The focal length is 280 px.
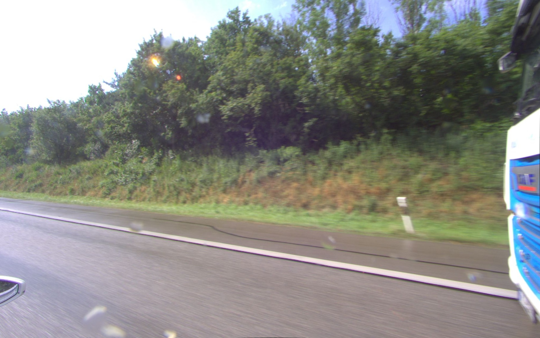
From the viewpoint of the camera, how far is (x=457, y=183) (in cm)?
978

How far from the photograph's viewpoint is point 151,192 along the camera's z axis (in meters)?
17.8

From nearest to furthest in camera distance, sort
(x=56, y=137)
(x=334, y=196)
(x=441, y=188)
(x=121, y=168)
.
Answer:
(x=441, y=188), (x=334, y=196), (x=121, y=168), (x=56, y=137)

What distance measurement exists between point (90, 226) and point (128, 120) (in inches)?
726

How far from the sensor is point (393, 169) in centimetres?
1141

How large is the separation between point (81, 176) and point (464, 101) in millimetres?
27559

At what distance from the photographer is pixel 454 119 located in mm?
14788

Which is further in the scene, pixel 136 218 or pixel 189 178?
pixel 189 178

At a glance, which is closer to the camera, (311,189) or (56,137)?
(311,189)

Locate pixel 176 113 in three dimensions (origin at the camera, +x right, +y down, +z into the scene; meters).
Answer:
(-8.09, -4.98, 23.80)

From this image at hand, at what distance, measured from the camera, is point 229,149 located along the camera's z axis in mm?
20277

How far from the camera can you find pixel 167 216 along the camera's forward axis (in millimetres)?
10571

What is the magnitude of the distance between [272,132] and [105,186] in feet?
44.2

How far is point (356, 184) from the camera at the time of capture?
38.1 ft

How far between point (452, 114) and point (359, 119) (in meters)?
5.14

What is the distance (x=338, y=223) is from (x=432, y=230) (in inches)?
105

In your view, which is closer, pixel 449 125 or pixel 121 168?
pixel 449 125

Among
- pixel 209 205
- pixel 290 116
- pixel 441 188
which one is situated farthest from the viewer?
pixel 290 116

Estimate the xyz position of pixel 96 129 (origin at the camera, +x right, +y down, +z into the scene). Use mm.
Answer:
(-20150, -5010, 31974)

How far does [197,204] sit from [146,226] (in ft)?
20.1

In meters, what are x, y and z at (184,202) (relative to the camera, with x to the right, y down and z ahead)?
(-4.85, 1.52, 15.57)

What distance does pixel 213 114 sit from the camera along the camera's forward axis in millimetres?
19979

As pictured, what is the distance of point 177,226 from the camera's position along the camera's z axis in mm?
8332
